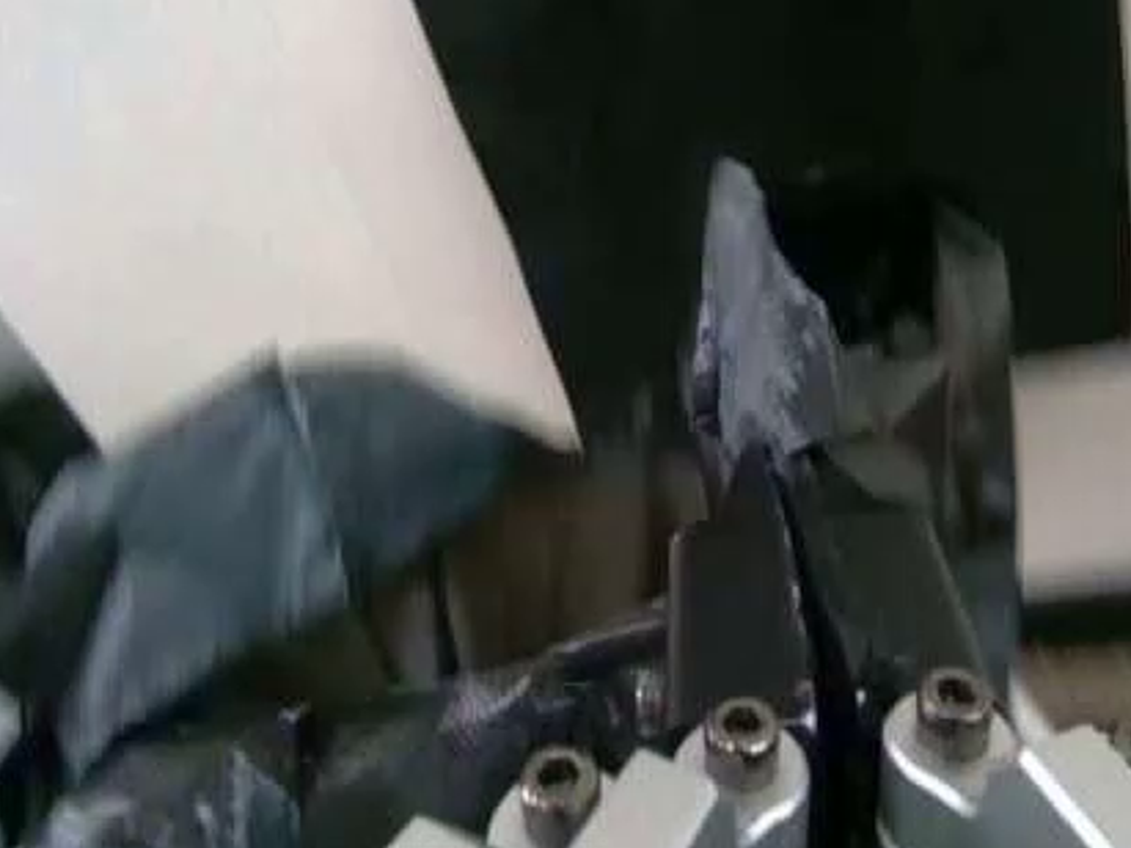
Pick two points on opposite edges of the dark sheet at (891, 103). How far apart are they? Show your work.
Physical size ≈ 31.2 cm
Edges: (463, 124), (1123, 93)
Size in pixels = sqrt((1123 - 463)^2 + (124 - 93)^2) = 661 px
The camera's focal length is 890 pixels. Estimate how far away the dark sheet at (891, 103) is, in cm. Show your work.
Distance from the camera = focal length * physical size / size in pixels = 890 * 31.2 / 661 = 42.0 cm
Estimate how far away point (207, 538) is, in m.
0.223
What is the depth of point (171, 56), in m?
0.514
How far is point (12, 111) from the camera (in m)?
0.561
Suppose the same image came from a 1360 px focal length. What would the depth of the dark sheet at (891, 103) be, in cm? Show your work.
Distance from the camera = focal length * physical size / size in pixels = 1360 * 31.2 / 661 = 64.2 cm
